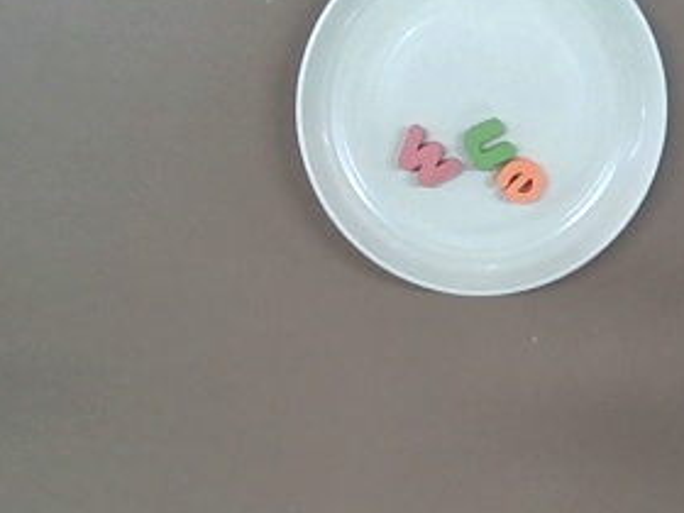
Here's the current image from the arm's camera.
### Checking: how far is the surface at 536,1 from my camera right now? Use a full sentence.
The distance between the lens and the surface at 536,1 is 50.1cm.

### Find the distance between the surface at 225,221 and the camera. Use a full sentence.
The camera depth at the surface at 225,221 is 55.5cm.

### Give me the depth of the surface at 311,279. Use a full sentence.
The image puts the surface at 311,279 at a depth of 55.8cm.

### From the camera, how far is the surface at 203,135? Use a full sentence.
Along the camera's viewing axis, the surface at 203,135 is 54.5cm out.

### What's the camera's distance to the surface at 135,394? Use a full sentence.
The camera sees the surface at 135,394 at a depth of 58.4cm.

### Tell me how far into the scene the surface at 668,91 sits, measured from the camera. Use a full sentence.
The camera's distance to the surface at 668,91 comes out to 51.2cm.

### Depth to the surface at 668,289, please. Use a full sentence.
The surface at 668,289 has a depth from the camera of 53.6cm.

